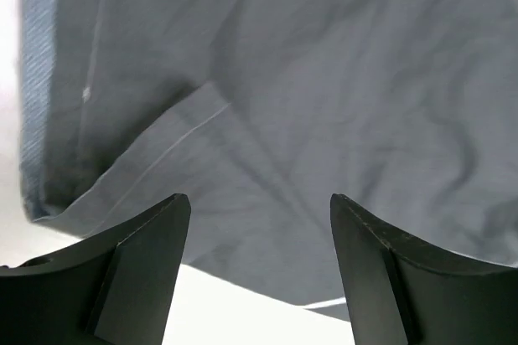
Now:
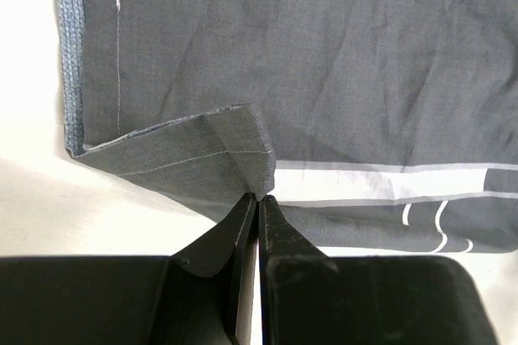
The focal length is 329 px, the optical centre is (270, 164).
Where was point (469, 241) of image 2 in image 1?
hidden
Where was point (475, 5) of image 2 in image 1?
[435, 107]
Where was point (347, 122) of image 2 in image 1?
[301, 210]
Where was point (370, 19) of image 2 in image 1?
[335, 117]
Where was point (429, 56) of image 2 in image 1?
[387, 152]
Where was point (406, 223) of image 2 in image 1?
hidden
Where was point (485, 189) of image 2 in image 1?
hidden
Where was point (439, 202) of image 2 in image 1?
hidden
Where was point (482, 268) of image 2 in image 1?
hidden
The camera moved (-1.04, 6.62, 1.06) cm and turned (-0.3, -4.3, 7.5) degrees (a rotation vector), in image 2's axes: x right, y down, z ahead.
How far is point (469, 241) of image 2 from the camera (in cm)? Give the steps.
Match in image 1: hidden, so can't triangulate
Depth by eye: about 34.4 cm
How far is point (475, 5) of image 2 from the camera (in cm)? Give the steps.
Match in image 1: (435, 107)
Lens distortion: small
With the camera's turn undone = (435, 107) rotated by (0.3, 4.3, -7.5) degrees = (458, 79)
Disparity in y = 79 - 5 = 74 px
Pixels from centre = 79 - 164 = -85 px
Depth = (focal length * move down - pixels from centre * move ahead) / disparity = (329 * 6.62 - (-85) * 1.06) / 74 = (2177.98 - (-90.1)) / 74 = 2268.08 / 74 = 30.6 cm
